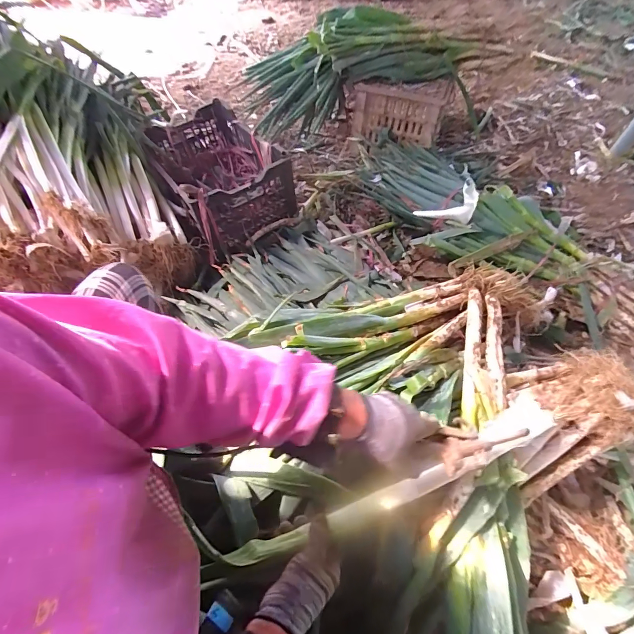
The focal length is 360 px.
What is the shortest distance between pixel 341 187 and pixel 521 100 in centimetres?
124.5

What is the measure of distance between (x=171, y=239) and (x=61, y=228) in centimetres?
24.2

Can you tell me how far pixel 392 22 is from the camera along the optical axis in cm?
119.6

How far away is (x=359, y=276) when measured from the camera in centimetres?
100.5

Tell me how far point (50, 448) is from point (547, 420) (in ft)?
2.09

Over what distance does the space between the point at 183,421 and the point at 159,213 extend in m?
0.85

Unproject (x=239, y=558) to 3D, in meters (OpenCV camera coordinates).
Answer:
(-0.093, 0.290, 0.426)

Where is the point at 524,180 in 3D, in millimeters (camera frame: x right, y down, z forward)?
(832, -549, 1430)

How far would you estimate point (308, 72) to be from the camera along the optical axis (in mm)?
1272

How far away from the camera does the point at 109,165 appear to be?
107.3 centimetres

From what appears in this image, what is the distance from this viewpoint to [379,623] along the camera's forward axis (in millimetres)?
500

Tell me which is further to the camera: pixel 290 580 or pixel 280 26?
pixel 280 26

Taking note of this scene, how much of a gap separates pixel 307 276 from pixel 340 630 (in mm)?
761

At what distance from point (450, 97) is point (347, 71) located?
377 mm

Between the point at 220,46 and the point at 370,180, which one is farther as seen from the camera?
the point at 220,46

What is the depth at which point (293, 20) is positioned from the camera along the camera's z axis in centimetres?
219.2

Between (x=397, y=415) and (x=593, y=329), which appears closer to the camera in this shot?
(x=397, y=415)

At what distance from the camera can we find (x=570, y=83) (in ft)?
6.30

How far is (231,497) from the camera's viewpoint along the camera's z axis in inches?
19.57

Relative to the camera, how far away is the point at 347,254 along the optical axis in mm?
1115

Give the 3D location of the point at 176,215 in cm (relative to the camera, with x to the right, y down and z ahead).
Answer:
(-43.8, -31.6, 110.9)

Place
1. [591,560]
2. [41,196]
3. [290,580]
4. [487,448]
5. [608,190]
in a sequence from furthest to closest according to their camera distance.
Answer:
[608,190] > [41,196] > [591,560] > [487,448] > [290,580]

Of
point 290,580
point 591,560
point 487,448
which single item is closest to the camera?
point 290,580
